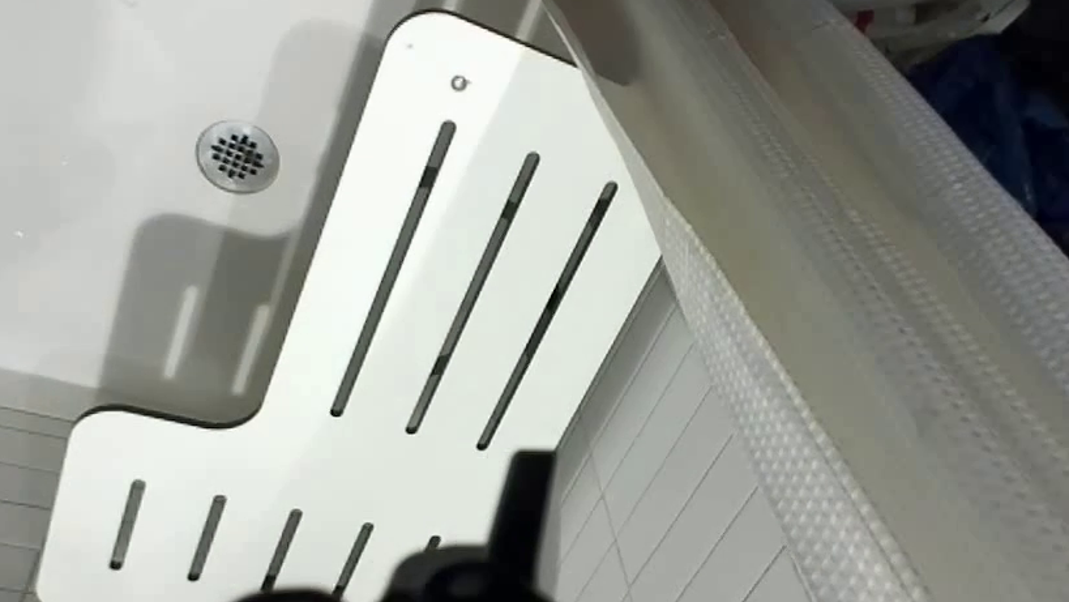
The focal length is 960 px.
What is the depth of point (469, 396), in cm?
113.0
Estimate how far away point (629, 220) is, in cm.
103.1
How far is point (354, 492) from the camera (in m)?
1.176
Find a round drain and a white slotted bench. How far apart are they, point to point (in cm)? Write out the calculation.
Round drain: pixel (239, 157), depth ≈ 139.9 cm
White slotted bench: pixel (423, 308), depth ≈ 104.9 cm
Difference across the image ≈ 43.0 cm
Depth difference = 139.9 - 104.9 = 35.0 cm
Total distance = √(difference across the image² + depth difference²) = √(43.0² + 35.0²) = 55.4 cm
